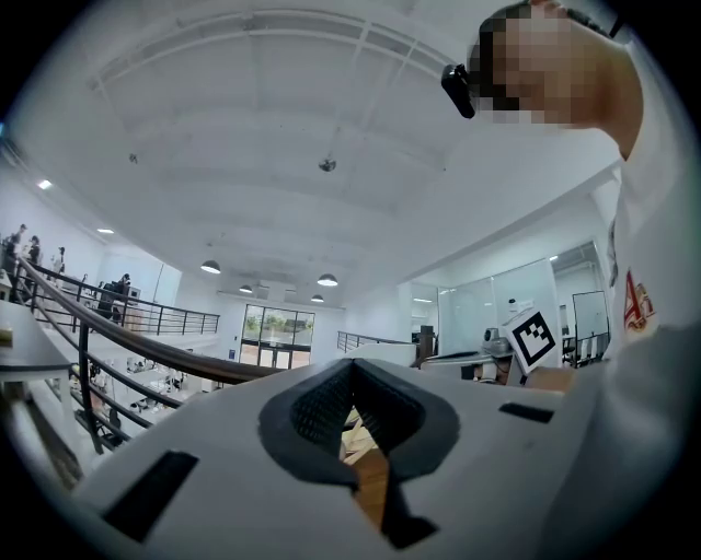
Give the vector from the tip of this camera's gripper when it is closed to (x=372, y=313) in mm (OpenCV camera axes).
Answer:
(627, 928, 4668)

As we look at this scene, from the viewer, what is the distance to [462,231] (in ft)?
5.965

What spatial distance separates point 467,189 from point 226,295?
8.140 meters

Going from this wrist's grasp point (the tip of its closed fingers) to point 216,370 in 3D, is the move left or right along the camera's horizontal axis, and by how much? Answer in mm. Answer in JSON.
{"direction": "left", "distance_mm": 485}

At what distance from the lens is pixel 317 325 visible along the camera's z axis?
6.485 metres

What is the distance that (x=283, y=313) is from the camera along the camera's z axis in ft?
21.053

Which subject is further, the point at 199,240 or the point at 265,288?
the point at 265,288

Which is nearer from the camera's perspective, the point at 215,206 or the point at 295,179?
the point at 295,179

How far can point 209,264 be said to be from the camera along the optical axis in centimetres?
334.6

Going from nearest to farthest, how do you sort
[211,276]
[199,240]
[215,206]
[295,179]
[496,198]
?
[496,198], [295,179], [215,206], [199,240], [211,276]

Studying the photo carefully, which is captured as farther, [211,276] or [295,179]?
[211,276]

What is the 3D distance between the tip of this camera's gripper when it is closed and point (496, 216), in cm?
208.7

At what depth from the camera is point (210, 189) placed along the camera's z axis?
8.881 ft

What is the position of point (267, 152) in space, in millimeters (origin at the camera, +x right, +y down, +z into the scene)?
(-1354, -2077, 2146)

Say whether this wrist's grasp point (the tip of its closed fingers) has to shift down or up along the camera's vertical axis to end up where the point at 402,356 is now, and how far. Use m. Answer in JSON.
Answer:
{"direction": "down", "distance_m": 1.080}

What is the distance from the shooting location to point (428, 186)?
2.514 metres

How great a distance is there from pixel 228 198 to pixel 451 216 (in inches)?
171.77

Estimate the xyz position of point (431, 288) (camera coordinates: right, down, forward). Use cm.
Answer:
(218.2, 22.8, 429.5)

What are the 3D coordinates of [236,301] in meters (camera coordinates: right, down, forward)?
(-4.771, 0.891, 6.074)

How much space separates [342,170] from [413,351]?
3.194 metres

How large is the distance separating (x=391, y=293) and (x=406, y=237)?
1447mm

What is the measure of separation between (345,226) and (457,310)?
3.553 metres

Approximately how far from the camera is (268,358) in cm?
606.2

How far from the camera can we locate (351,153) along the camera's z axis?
7.221ft

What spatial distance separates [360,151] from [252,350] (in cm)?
752.6

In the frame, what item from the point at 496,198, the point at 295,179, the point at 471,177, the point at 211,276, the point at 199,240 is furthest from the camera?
the point at 211,276

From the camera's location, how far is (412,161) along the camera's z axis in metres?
2.155
